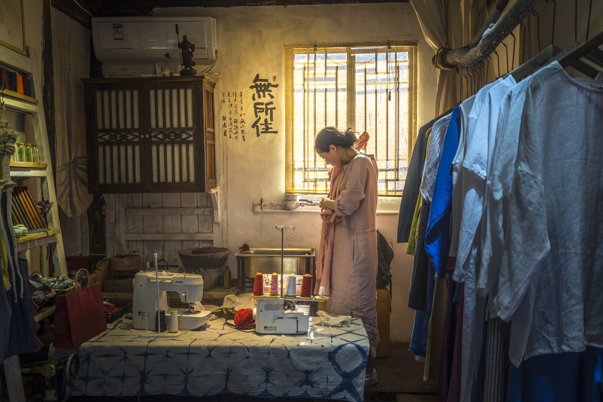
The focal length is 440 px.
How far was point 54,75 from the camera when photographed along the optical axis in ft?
11.8

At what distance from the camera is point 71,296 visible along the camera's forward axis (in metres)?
2.34

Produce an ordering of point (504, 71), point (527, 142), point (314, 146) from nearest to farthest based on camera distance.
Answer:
1. point (527, 142)
2. point (504, 71)
3. point (314, 146)

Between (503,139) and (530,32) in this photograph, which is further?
(530,32)

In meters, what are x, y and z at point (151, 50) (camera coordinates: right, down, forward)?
(-1.37, -1.37, 3.98)

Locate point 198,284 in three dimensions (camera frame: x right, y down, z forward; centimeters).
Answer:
(-61, 50, 258)

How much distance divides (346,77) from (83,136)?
96.9 inches

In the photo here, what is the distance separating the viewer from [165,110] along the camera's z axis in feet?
12.3

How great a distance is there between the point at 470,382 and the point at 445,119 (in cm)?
112

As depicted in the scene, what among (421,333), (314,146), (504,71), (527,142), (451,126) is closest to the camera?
(527,142)

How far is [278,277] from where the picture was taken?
2.53m

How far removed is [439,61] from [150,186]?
2522 mm

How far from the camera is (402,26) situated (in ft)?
13.1

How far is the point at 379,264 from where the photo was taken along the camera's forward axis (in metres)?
3.75

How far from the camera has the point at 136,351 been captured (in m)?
2.34

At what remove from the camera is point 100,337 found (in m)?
2.46

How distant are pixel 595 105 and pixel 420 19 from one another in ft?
7.98

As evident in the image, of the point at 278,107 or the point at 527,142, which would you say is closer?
the point at 527,142

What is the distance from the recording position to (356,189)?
9.88ft

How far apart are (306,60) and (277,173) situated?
3.58ft

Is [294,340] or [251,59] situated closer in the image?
[294,340]

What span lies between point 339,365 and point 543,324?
118cm

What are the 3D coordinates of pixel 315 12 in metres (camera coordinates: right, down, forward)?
(0.13, -1.75, 4.05)
